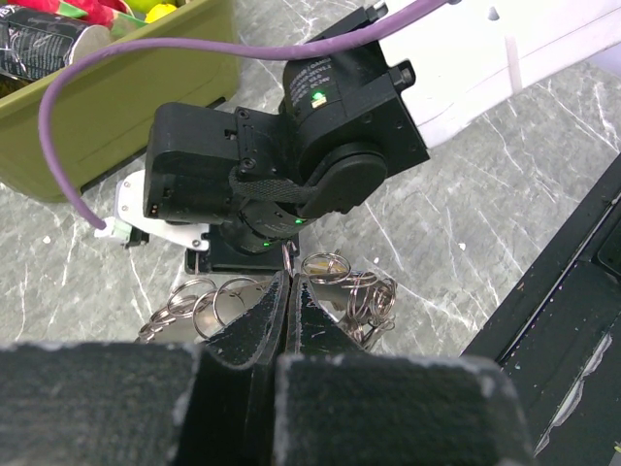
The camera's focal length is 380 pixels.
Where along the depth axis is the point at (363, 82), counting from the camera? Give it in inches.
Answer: 7.1
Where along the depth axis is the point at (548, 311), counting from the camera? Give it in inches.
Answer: 16.5
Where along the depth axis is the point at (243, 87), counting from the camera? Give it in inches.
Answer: 22.7
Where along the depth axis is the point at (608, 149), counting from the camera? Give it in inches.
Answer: 20.7
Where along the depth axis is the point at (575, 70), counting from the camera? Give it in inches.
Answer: 23.6
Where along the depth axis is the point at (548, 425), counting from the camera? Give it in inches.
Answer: 14.3
